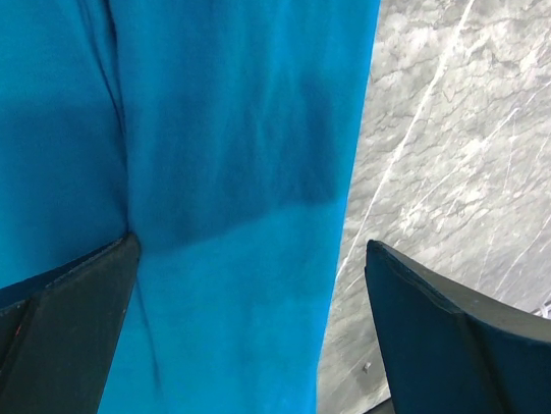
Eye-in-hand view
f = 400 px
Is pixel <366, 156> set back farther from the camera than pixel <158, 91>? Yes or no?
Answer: yes
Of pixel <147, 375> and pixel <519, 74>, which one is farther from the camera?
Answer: Pixel <519, 74>.
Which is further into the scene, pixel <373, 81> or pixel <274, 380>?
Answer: Pixel <274, 380> sits farther back.
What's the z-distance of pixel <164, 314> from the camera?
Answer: Its depth is about 16.7 centimeters.
